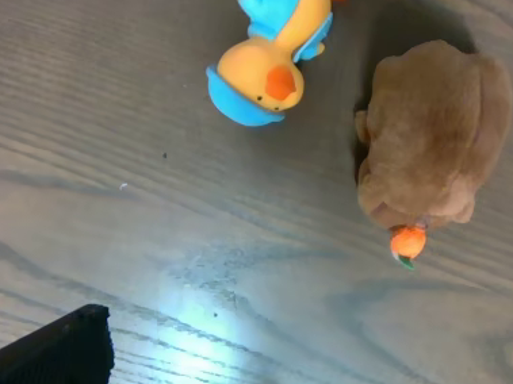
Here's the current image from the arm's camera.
(1) Where's the brown toy relative to the claw, left or right?
Solution: Right
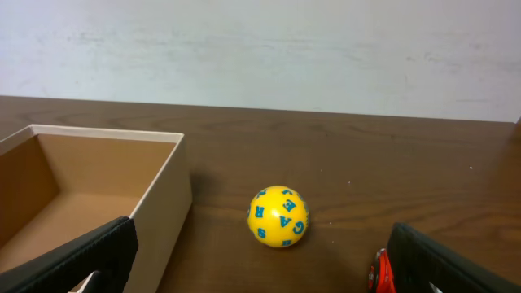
(2) Where's the yellow ball relative to the claw, left or right?
Solution: Right
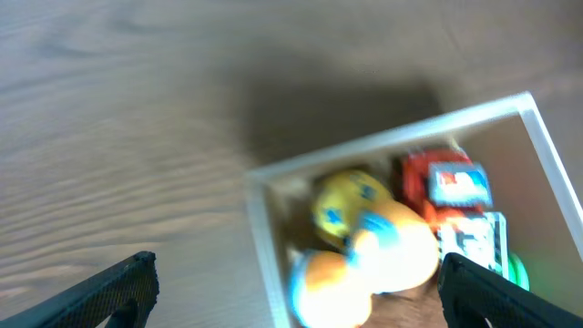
(3) Where's the yellow ball at pixel (351,194) relative to the claw, left or right?
Solution: Right
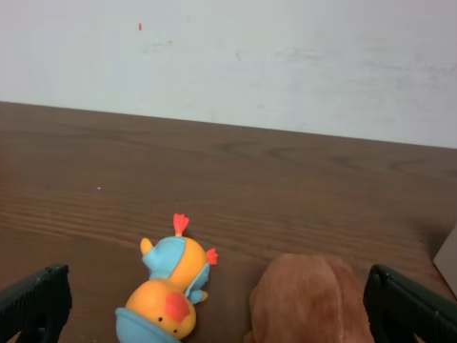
(4) Where's the brown plush relative to the claw, left or right?
Solution: Right
